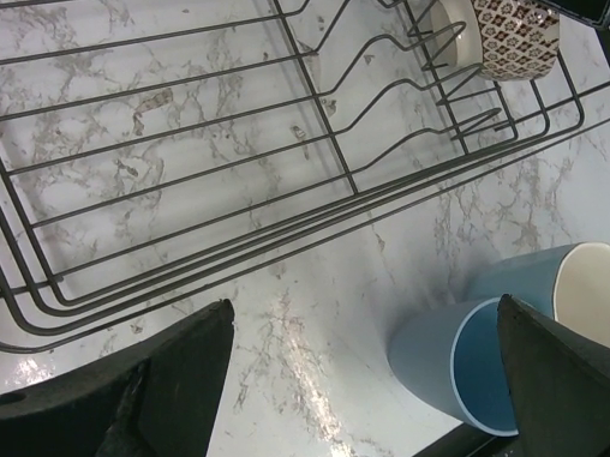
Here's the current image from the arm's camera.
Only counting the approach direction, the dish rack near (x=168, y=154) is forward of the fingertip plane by 16cm.
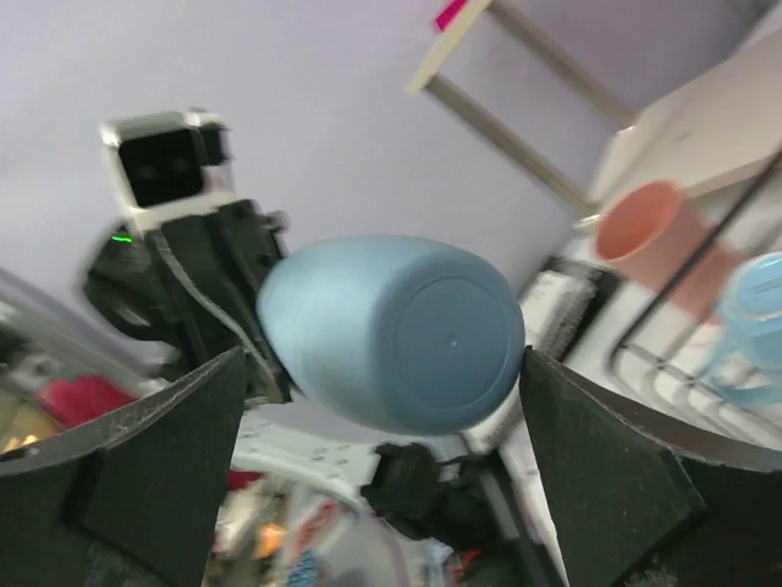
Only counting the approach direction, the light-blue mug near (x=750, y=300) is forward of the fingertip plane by 9cm.
